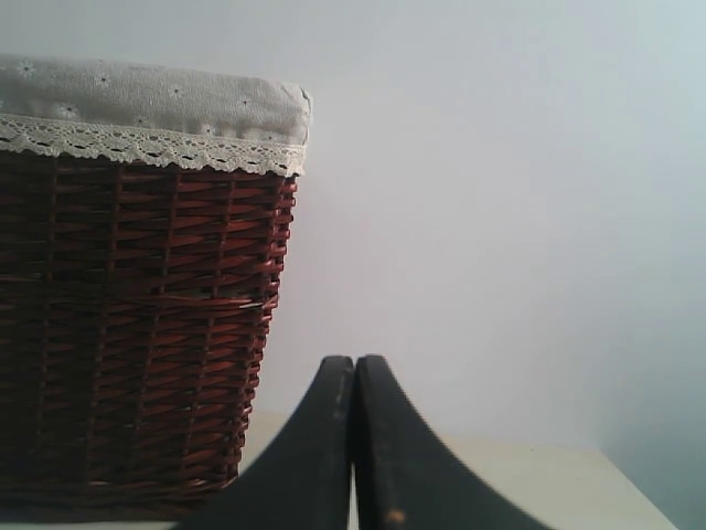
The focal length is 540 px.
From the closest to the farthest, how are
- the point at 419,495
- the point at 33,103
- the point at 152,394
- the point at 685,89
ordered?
the point at 419,495
the point at 33,103
the point at 152,394
the point at 685,89

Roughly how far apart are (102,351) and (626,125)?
601mm

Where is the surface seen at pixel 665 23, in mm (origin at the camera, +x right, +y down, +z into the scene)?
(355, -248, 619)

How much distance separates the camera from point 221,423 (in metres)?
0.473

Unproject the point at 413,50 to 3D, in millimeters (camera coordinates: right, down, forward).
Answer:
(70, -217, 612)

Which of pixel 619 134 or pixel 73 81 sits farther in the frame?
pixel 619 134

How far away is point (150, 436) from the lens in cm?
45.6

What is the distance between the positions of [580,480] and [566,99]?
45.0cm

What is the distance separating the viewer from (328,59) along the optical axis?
610mm

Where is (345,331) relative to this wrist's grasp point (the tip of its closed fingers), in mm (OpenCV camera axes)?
(-6, 79, 562)

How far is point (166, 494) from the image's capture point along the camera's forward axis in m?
0.471

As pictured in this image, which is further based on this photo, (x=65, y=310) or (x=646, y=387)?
(x=646, y=387)

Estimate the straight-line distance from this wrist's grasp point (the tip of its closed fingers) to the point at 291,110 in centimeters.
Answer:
32.4

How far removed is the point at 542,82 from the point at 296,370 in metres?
0.454

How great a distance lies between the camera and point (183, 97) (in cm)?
39.0

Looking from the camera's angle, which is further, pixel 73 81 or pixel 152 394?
pixel 152 394

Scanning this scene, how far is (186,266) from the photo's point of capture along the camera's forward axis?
1.395 ft

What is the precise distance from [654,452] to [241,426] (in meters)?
0.581

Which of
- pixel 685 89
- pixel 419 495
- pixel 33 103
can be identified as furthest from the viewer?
pixel 685 89

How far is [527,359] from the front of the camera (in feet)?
2.302

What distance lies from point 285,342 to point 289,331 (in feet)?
0.052

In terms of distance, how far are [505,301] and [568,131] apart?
21.7 centimetres

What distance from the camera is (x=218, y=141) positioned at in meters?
0.405

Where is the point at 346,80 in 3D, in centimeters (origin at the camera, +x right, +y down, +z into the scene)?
(-0.5, -18.5, 61.6)

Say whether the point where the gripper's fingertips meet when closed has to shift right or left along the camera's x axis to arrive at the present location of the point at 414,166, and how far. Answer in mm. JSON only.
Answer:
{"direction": "right", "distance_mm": 75}

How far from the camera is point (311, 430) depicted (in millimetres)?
85

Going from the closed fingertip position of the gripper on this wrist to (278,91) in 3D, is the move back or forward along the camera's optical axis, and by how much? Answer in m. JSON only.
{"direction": "forward", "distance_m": 0.287}
